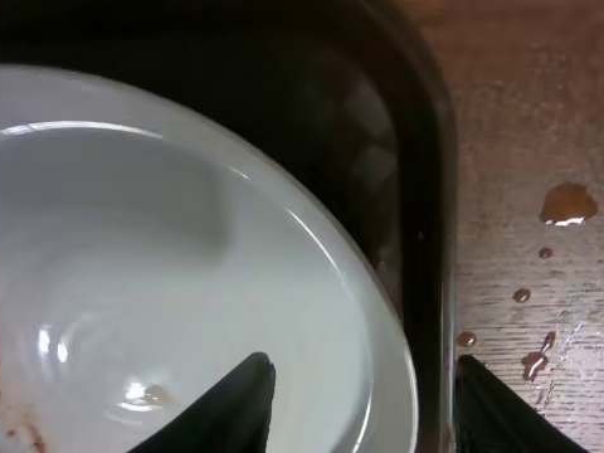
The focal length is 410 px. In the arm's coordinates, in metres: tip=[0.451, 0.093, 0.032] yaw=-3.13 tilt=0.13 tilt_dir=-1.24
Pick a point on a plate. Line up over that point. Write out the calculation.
Plate: pixel (160, 262)
Where the gripper would land: (364, 306)
Offset right in the image: about -0.065 m
Offset up in the image: about 0.013 m
Image right, in the arm's axes = (cos(yaw), sin(yaw)) = (cos(-3.13), sin(-3.13)) = (-1.000, -0.012)
Image up, in the arm's axes = (-sin(yaw), cos(yaw)) = (0.012, -1.000)
Move = offset right * image right + offset up * image up = -0.065 * (-1.000, -0.012) + 0.013 * (0.012, -1.000) = (0.065, -0.012) m
New position = tip + move = (0.451, 0.093) + (0.065, -0.012) = (0.516, 0.081) m
Length of the move = sqrt(0.065^2 + (-0.012)^2) = 0.066 m
Lined up before the move (within 0.02 m)? 0.066 >= 0.02, so no
